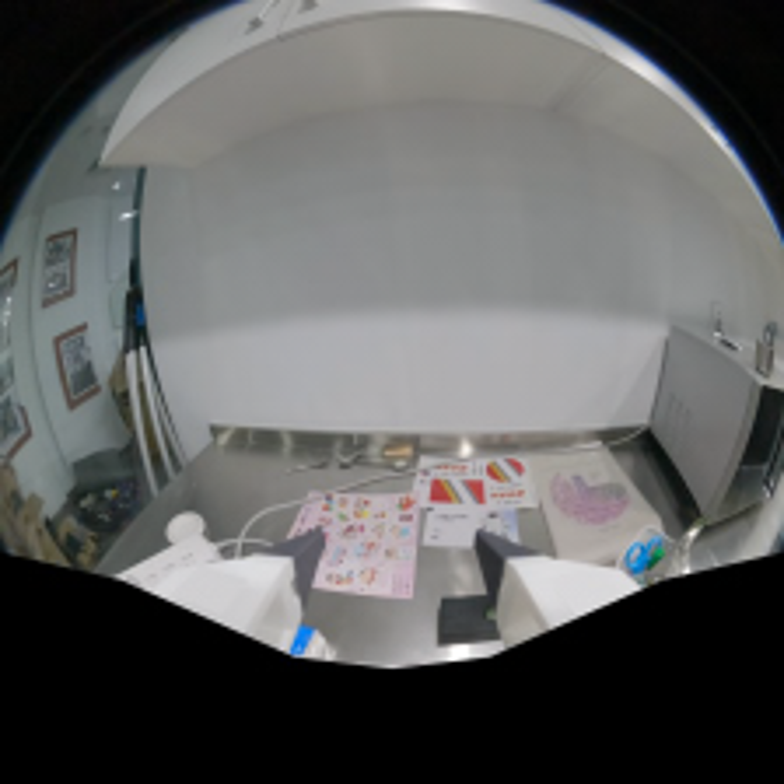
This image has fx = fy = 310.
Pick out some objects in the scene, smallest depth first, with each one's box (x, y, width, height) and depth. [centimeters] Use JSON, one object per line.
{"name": "white paper sheet", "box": [424, 508, 94, 42], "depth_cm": 44.0}
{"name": "pink sticker sheet", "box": [287, 494, 133, 104], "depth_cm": 44.2}

